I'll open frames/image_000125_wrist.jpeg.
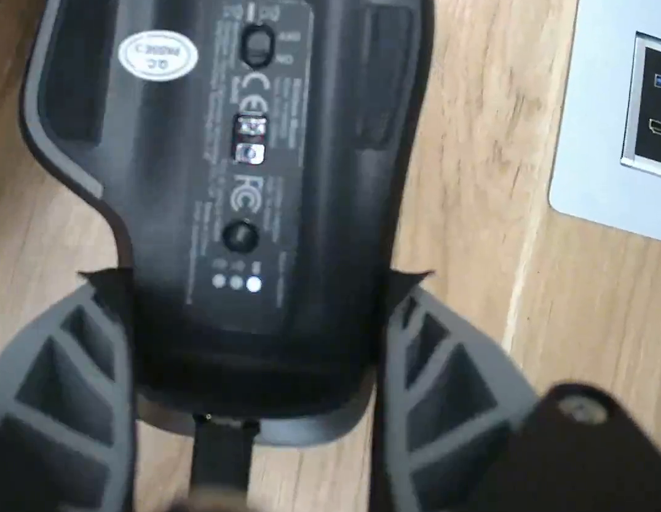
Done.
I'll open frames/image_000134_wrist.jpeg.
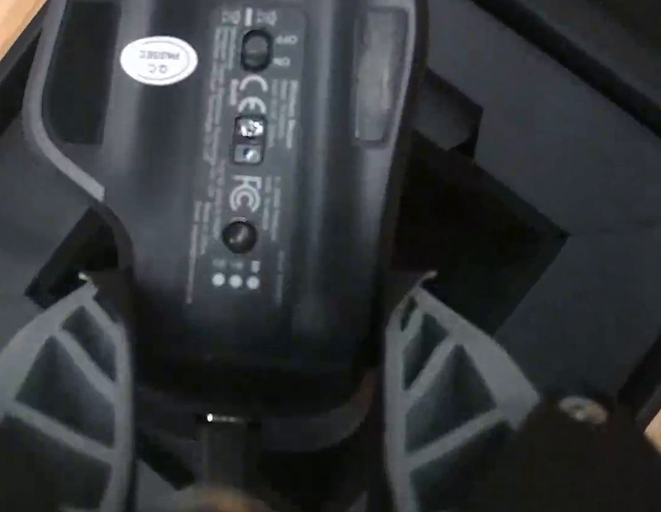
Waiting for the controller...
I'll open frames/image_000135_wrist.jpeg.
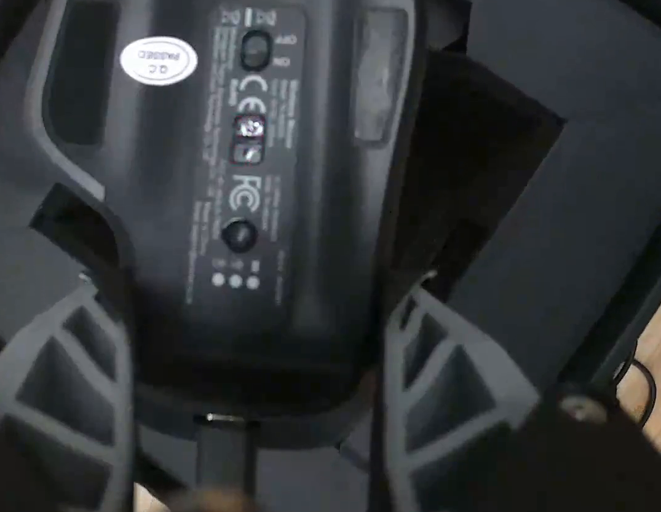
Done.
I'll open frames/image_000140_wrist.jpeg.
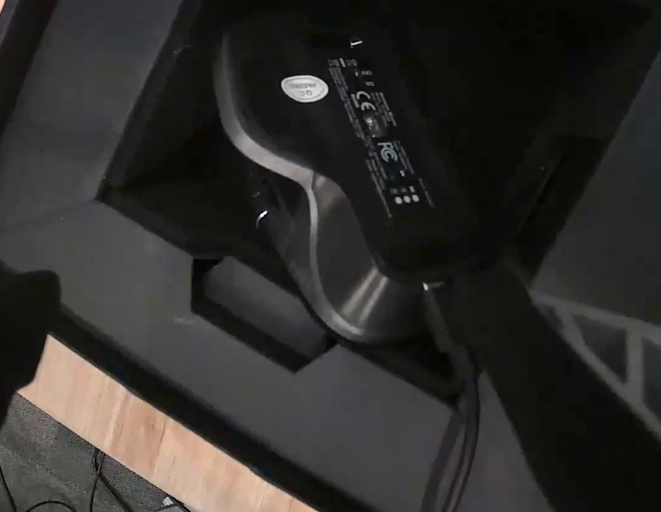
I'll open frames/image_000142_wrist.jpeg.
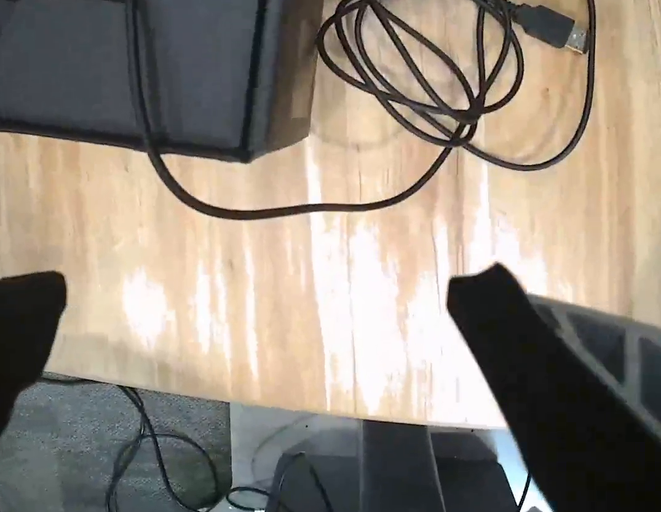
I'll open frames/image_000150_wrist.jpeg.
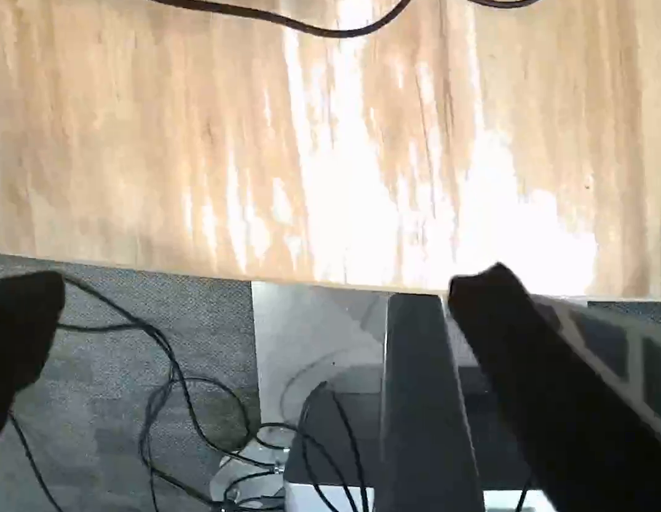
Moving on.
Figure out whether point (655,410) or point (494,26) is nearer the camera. That's point (655,410).
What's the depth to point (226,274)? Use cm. I'd estimate 32.6 centimetres.
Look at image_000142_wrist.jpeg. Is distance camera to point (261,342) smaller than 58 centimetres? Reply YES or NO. YES
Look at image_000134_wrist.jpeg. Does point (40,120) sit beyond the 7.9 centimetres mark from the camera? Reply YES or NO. YES
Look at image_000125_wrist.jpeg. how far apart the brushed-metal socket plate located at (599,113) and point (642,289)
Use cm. It's about 7.8 centimetres.
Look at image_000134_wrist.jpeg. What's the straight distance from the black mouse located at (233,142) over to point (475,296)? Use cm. Somewhere around 12.1 centimetres.
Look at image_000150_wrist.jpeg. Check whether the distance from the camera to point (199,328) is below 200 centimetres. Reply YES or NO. YES
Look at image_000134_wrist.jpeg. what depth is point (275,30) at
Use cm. Around 10.7 centimetres.
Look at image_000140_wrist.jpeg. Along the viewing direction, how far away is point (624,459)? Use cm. 7.3 centimetres.
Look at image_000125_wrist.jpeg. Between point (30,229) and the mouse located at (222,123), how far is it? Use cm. Just about 16.5 centimetres.
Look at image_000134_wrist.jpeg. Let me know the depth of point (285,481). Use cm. Somewhere near 19.9 centimetres.
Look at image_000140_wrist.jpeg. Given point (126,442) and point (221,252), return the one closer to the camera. Point (221,252) is nearer.
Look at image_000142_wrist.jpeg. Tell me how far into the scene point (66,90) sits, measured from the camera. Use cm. Estimated at 17.2 centimetres.
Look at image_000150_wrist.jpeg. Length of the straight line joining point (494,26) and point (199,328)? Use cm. ~98.2 centimetres
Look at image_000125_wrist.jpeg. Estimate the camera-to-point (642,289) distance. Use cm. 26.8 centimetres.
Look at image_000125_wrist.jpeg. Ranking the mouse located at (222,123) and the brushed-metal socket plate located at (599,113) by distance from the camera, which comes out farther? The brushed-metal socket plate is more distant.
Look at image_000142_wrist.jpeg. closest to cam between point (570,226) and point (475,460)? Going with point (570,226).
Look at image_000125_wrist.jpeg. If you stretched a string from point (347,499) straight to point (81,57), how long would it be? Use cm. I get 20.5 centimetres.
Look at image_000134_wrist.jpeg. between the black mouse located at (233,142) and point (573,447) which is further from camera The black mouse located at (233,142).
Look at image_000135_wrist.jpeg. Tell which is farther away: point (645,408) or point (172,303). Point (645,408) is further away.
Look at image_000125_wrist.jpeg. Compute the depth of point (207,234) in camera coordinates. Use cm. Point (207,234) sits about 10.6 centimetres away.
